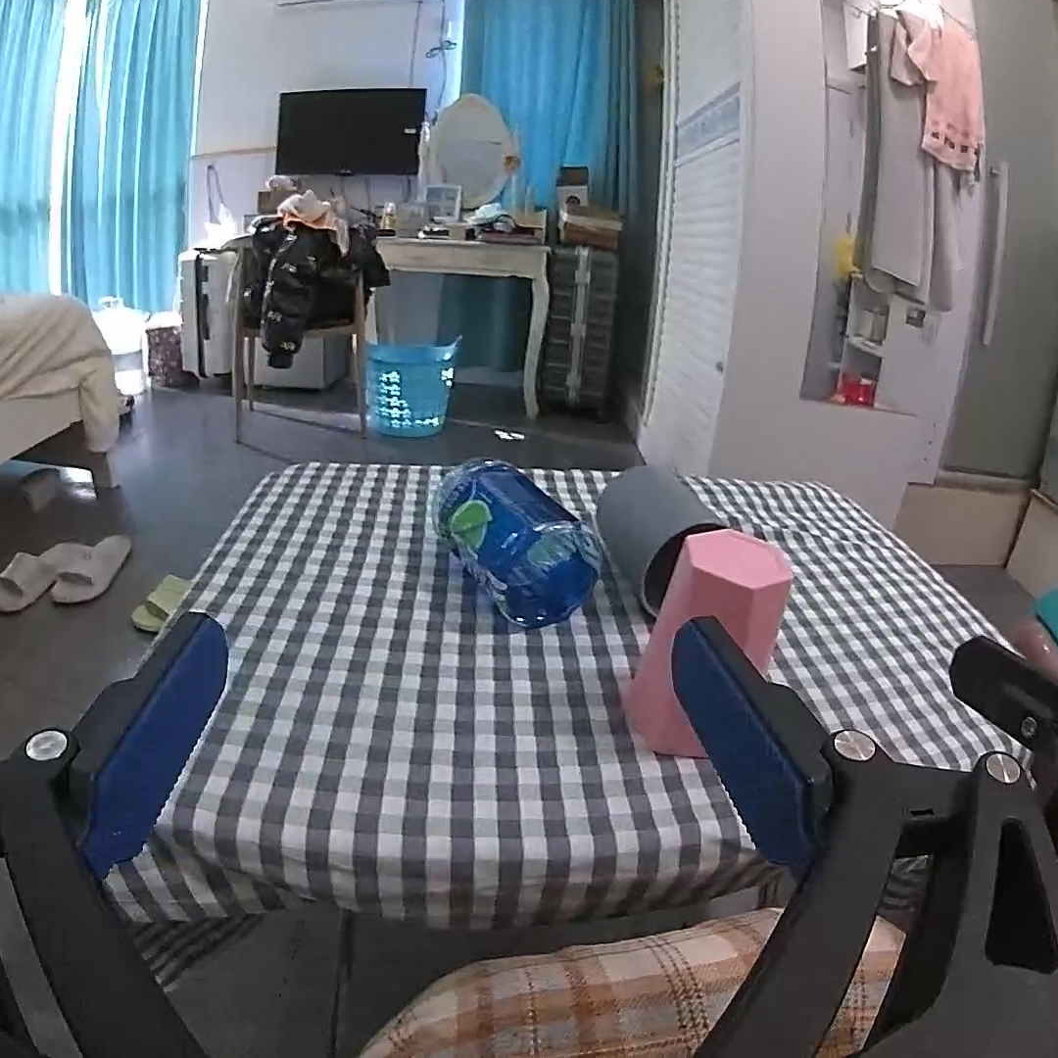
A rope from the camera is just long enough to reach the pink cup. Would it reach the grey tube too?
no
Is the pink cup most distant from the left or right edge of the photo?
left
If this photo were mirrored horizontally, would the pink cup appear to the right or left of the blue plastic bottle at x=532, y=555?
left
